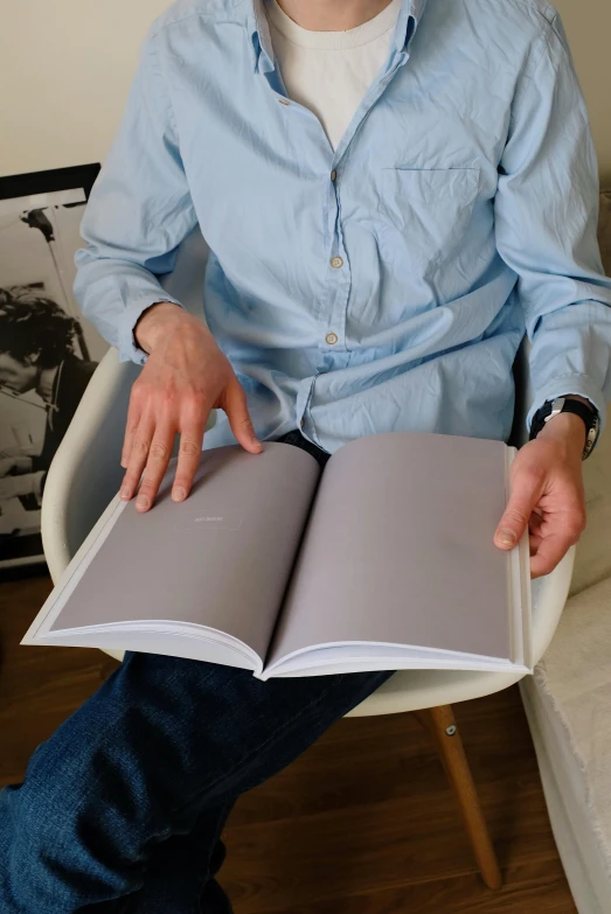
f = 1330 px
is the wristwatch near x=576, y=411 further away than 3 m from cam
Nope.
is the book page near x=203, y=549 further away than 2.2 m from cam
Nope.
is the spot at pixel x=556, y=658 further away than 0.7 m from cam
Yep.
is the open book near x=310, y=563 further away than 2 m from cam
Nope.
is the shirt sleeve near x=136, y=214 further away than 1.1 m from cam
Yep.
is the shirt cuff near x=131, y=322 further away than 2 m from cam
Nope.
